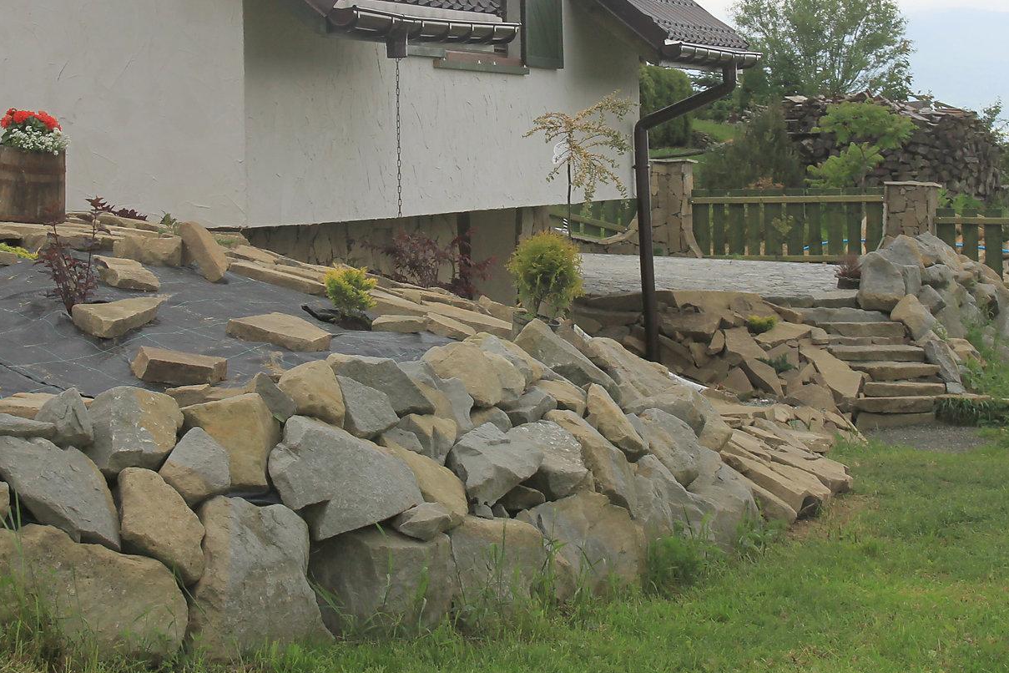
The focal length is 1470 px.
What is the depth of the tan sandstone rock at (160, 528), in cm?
482.4
